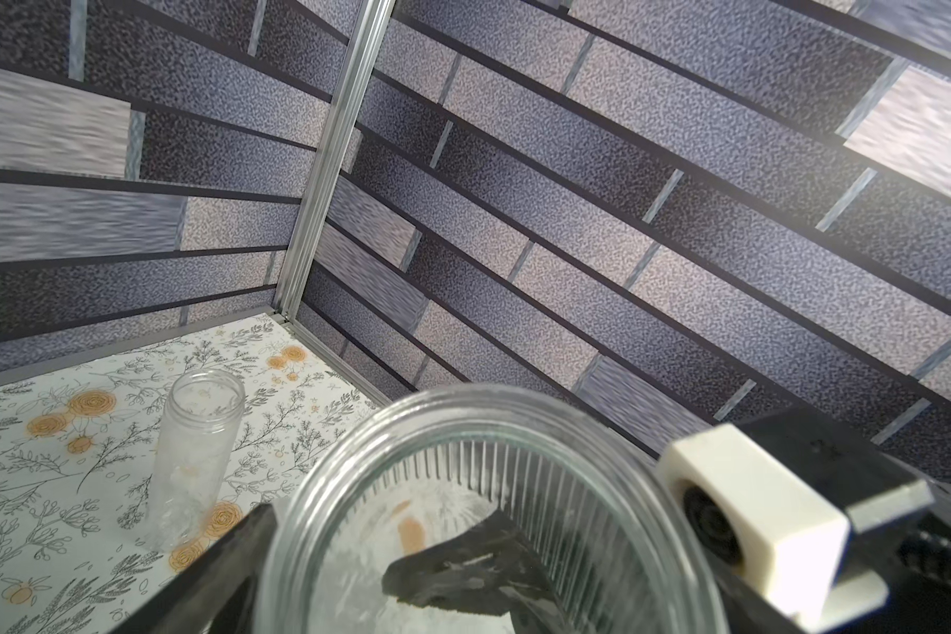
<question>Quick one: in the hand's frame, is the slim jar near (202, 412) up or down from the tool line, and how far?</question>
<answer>down 100 millimeters</answer>
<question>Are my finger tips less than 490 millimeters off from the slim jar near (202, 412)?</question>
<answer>yes</answer>
